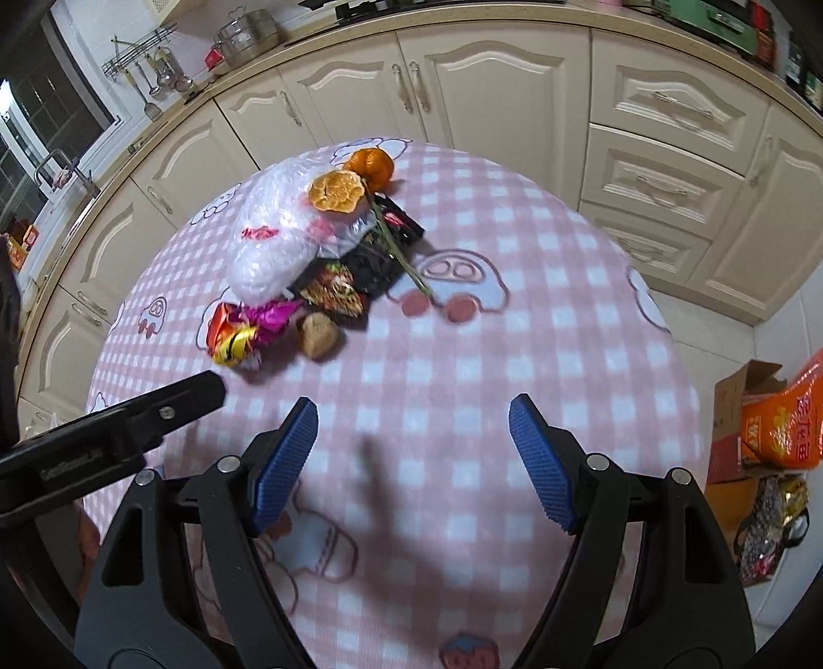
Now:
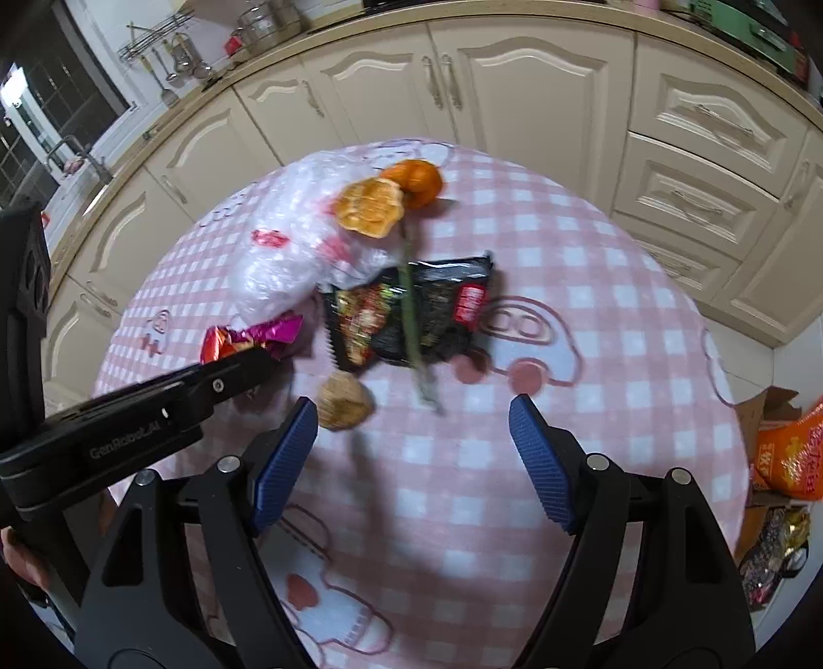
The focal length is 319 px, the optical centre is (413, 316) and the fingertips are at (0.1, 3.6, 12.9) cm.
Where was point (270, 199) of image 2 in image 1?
[255, 195]
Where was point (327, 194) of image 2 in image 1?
[304, 189]
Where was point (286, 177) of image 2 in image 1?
[267, 177]
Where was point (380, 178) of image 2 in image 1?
[342, 170]
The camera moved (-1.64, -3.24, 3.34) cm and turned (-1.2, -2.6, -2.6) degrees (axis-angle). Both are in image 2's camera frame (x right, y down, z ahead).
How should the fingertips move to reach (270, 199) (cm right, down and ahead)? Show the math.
In image 1: (255, 195)
Lens distortion: too large to triangulate
Depth ≈ 16.9 cm
Right of the camera ≈ -8.6 cm
Down from the camera ≈ -7.0 cm
Offset = (right, down, depth) - fingertips = (-8.6, -7.0, 16.9) - (0.1, 3.6, 12.9) = (-8.7, -10.6, 4.0) cm
Between the fingers? no
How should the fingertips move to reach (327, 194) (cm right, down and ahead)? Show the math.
In image 1: (304, 189)
Lens distortion: too large to triangulate
Depth ≈ 16.0 cm
Right of the camera ≈ -4.7 cm
Down from the camera ≈ -6.7 cm
Offset = (right, down, depth) - fingertips = (-4.7, -6.7, 16.0) - (0.1, 3.6, 12.9) = (-4.8, -10.3, 3.1) cm
Between the fingers? no
